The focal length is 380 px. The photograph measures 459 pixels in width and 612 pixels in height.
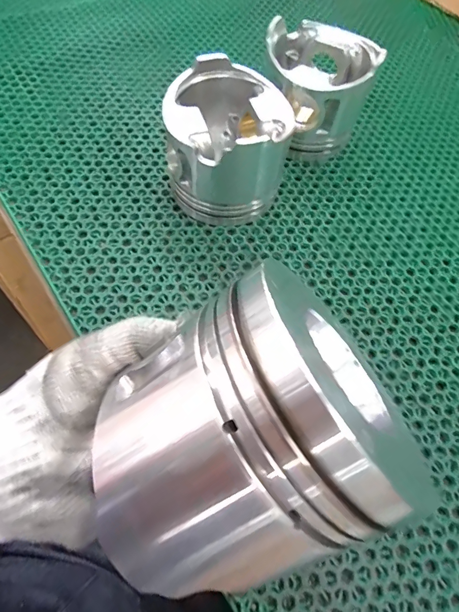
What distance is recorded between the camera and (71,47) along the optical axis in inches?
19.16

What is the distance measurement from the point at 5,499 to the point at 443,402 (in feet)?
1.023

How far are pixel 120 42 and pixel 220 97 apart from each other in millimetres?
270

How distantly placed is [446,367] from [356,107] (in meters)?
0.273

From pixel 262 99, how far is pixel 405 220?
0.632ft

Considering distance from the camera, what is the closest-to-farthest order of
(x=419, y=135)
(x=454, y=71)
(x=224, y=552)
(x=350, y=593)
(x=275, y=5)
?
(x=224, y=552) < (x=350, y=593) < (x=419, y=135) < (x=454, y=71) < (x=275, y=5)

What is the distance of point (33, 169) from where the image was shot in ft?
1.284

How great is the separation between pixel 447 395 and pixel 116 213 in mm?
345

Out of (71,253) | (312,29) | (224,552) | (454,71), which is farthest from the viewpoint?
(454,71)

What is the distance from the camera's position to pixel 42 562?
338 mm

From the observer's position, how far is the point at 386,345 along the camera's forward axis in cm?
33.2

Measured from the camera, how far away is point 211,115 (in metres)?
0.371

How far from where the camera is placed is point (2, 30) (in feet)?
1.567

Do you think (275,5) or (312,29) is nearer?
(312,29)

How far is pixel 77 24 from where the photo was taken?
0.503 m

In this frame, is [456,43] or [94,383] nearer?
[94,383]

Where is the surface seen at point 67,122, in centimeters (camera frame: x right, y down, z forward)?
(-18.6, -21.0, 43.0)

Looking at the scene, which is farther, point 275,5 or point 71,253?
point 275,5

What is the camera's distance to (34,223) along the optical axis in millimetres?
363

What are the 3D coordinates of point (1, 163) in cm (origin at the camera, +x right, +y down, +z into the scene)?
(-23.9, -15.0, 39.4)

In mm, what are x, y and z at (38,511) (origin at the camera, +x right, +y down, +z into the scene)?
(-77, 83, 151)

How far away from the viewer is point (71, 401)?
0.162 metres
